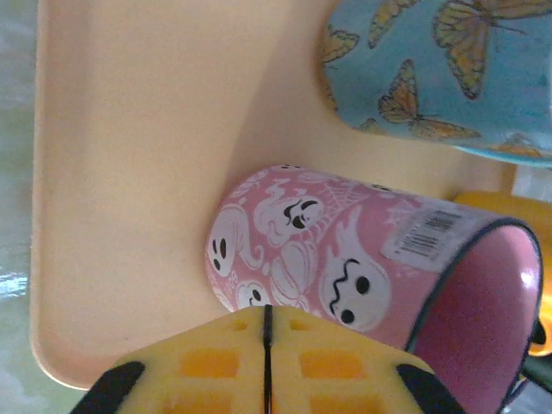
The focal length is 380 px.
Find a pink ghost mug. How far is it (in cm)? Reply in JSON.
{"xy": [431, 277], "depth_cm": 9.7}
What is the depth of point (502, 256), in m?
0.136
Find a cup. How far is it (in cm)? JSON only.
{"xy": [448, 52], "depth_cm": 14.1}
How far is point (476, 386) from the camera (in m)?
0.144
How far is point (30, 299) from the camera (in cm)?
14.9
